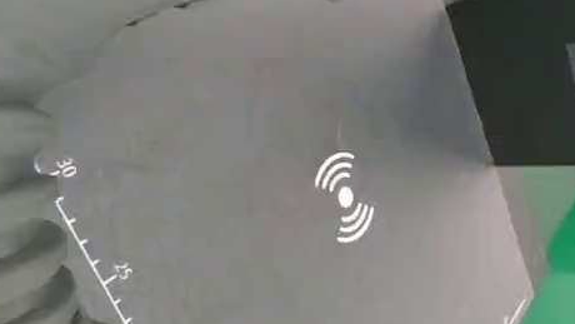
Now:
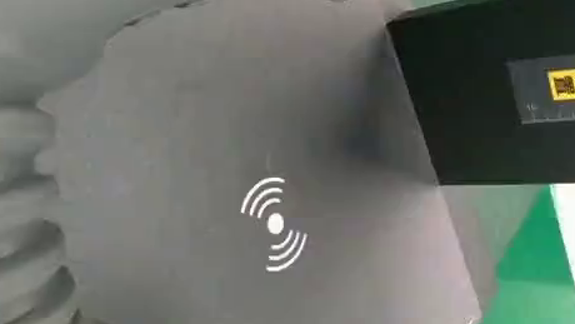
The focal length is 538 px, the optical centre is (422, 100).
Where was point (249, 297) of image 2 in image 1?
[323, 265]
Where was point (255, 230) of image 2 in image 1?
[326, 204]
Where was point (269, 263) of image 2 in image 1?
[340, 234]
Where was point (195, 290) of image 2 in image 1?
[276, 256]
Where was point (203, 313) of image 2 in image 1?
[283, 278]
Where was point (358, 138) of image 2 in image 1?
[419, 118]
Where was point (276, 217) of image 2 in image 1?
[346, 190]
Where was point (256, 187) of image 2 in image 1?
[328, 161]
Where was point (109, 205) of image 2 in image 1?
[202, 173]
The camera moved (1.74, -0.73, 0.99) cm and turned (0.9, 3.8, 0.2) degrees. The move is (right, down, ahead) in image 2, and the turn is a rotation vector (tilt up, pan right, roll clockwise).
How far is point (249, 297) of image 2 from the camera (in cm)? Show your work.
Same point in image 1: (323, 265)
Lens distortion: small
Corrected for the turn = (323, 265) rotated by (-0.9, -3.8, -0.2) degrees = (286, 277)
Shift in x = 286 - 249 = 37 px
Pixels from centre = 286 - 422 = -136 px
Depth = (focal length · move right - pixels from centre · move ahead) / shift = (538 · 1.74 - (-136) · 0.99) / 37 = (936.12 - (-134.64)) / 37 = 1070.76 / 37 = 28.9 cm
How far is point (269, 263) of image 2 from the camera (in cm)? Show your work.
Same point in image 1: (340, 234)
Lens distortion: small
Corrected for the turn = (340, 234) rotated by (-0.9, -3.8, -0.2) degrees = (303, 245)
Shift in x = 303 - 269 = 34 px
Pixels from centre = 303 - 422 = -119 px
Depth = (focal length · move right - pixels from centre · move ahead) / shift = (538 · 1.74 - (-119) · 0.99) / 34 = (936.12 - (-117.81)) / 34 = 1053.93 / 34 = 31.0 cm
